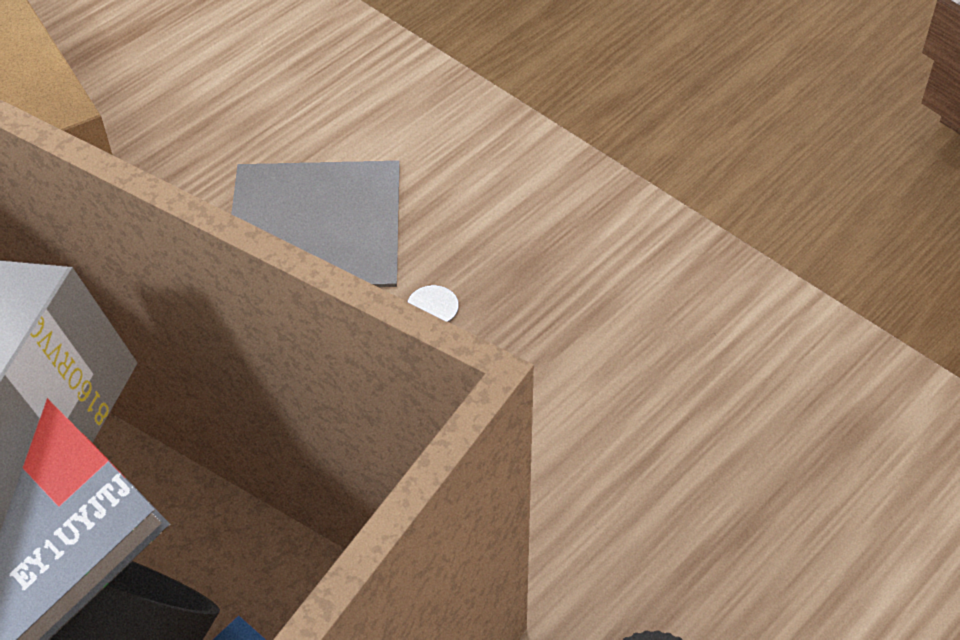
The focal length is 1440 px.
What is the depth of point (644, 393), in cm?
63.1
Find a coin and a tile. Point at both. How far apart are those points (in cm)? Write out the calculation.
Coin: at (436, 301), depth ≈ 66.3 cm
Tile: at (328, 211), depth ≈ 69.9 cm
Difference in the image plane ≈ 6.9 cm
Depth difference = 69.9 − 66.3 = 3.6 cm
Straight-line distance = √(difference in the image plane² + depth difference²) = √(6.9² + 3.6²) = 7.8 cm
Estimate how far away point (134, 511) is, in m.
0.425
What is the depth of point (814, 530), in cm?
58.7
